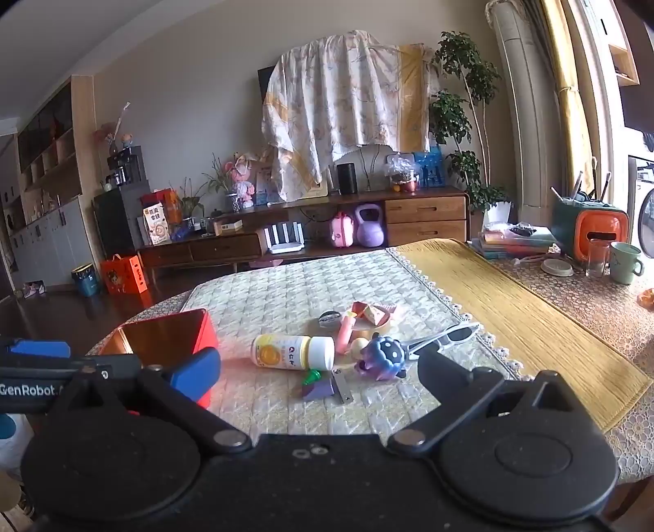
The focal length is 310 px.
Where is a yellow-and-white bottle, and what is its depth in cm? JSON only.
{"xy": [292, 352], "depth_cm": 36.7}
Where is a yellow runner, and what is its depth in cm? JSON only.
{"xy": [511, 311], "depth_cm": 42.5}
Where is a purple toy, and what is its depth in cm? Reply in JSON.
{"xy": [382, 356], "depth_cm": 32.6}
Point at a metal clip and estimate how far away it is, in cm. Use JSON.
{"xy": [341, 383], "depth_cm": 34.2}
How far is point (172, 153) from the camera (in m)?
2.14
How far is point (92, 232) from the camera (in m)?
2.31
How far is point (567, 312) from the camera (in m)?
0.38
